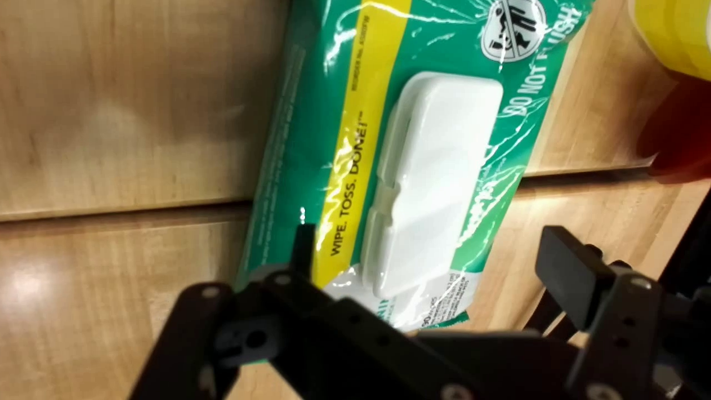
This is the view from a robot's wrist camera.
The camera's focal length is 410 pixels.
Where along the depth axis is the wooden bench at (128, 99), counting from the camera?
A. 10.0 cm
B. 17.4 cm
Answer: B. 17.4 cm
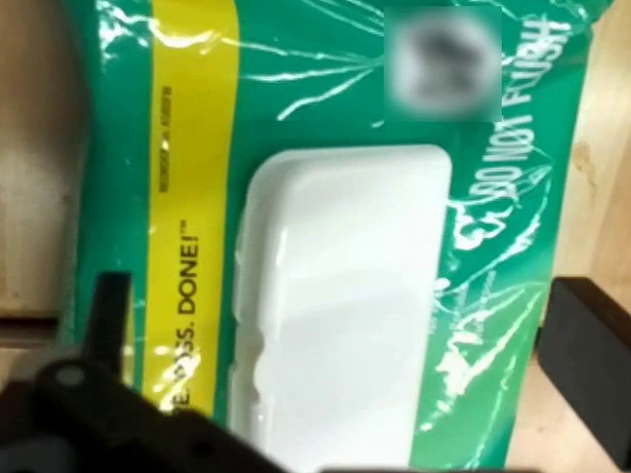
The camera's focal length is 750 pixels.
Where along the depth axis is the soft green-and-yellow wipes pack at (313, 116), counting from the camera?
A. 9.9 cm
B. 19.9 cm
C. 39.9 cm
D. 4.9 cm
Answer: B. 19.9 cm
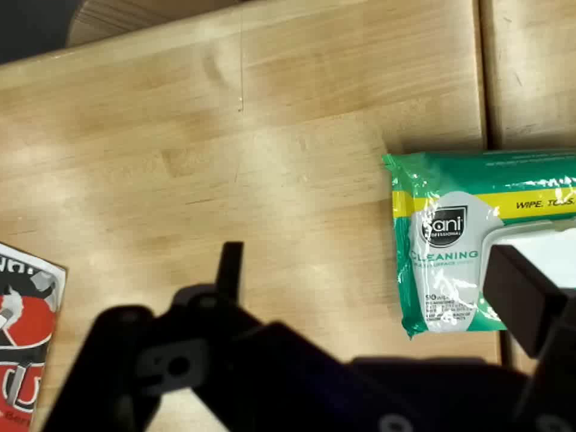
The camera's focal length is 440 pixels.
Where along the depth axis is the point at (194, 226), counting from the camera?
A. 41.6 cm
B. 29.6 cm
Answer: A. 41.6 cm
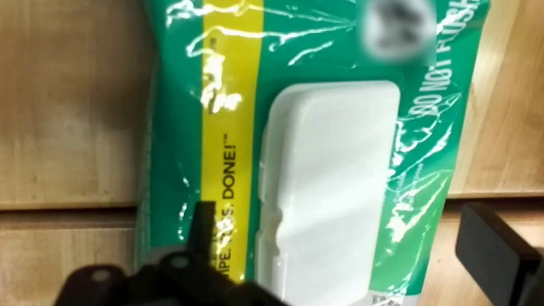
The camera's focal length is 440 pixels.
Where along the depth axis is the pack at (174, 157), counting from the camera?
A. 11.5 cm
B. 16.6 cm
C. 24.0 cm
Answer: B. 16.6 cm
